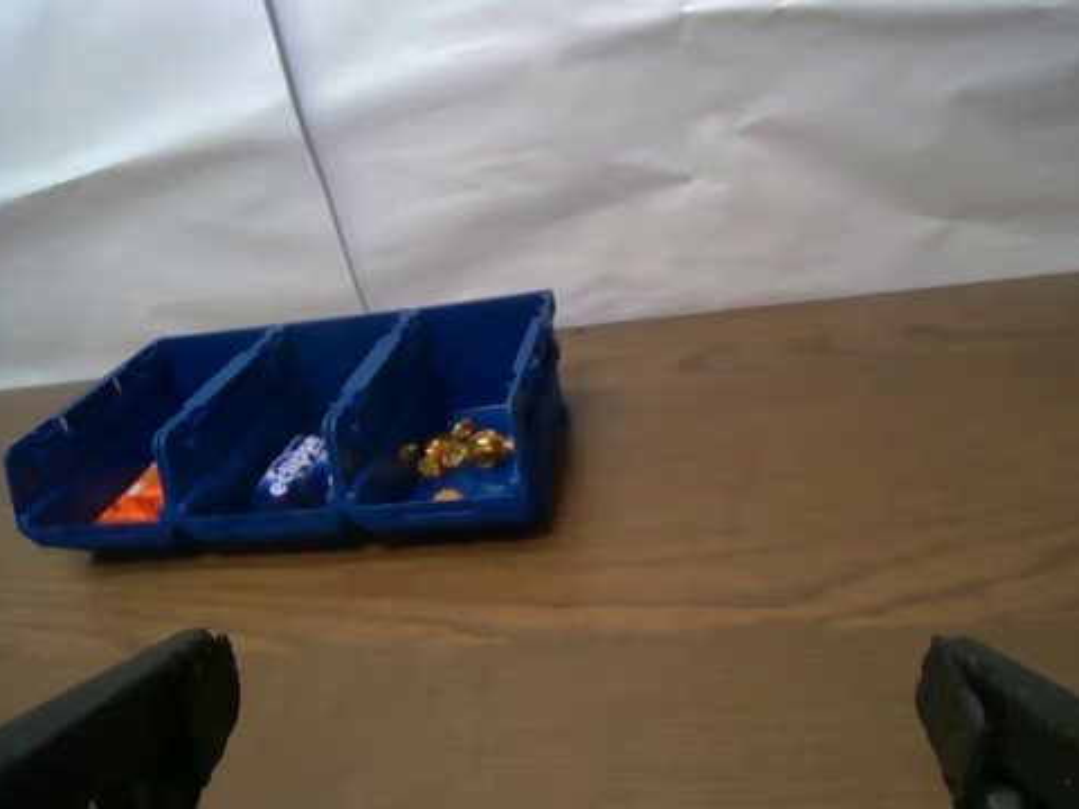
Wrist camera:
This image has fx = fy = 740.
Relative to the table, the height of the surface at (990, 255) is 2 cm.
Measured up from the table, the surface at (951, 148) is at 11 cm.
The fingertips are 17 cm off the table.
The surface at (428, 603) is 0 cm above the table.
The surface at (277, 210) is 13 cm above the table.
